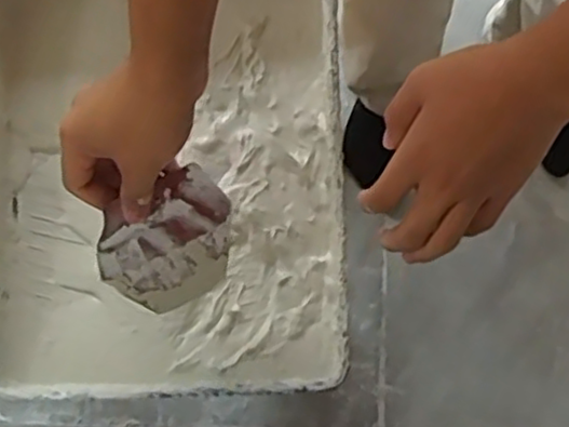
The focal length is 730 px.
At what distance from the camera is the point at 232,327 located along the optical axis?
0.576 m

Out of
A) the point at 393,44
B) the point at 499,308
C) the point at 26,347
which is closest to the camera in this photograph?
the point at 26,347

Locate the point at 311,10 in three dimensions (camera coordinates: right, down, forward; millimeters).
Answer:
(21, -162, 581)

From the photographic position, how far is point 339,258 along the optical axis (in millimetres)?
559

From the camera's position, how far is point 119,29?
61.9 cm

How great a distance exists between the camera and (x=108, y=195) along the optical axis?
18.86 inches

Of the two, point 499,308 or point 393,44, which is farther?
point 499,308

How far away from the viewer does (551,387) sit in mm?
991

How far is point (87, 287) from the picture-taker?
0.570 m

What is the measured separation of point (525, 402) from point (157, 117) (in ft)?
2.469

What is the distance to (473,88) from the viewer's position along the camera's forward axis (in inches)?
15.79

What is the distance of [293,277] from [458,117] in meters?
0.215

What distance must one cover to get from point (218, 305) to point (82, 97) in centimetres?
20.6

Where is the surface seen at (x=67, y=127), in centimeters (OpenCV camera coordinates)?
(-13.2, -5.2, 44.0)

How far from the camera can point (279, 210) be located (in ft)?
1.882

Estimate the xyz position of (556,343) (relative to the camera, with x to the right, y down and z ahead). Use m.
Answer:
(0.364, 0.173, 1.002)

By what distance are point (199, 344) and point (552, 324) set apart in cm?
61.2

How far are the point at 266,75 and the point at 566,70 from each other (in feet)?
0.878

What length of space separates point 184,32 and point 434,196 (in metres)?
0.174

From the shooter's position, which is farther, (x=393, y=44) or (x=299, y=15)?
(x=393, y=44)

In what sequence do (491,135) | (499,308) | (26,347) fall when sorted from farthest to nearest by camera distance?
1. (499,308)
2. (26,347)
3. (491,135)

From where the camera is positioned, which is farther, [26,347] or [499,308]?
[499,308]

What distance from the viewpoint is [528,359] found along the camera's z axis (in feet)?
3.270
